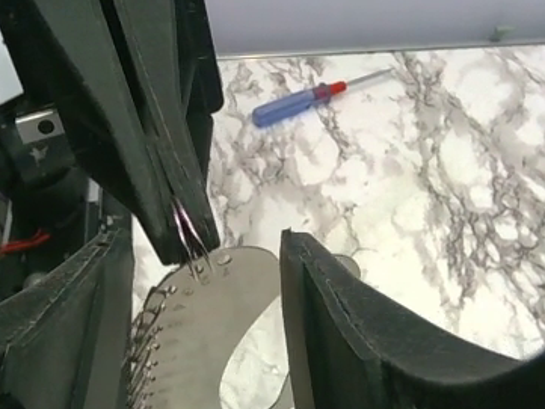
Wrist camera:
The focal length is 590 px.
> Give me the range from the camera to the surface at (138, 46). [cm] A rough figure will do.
16 cm
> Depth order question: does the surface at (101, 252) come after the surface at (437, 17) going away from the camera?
no
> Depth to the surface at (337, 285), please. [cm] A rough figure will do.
10 cm
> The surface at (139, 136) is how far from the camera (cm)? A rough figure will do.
16 cm
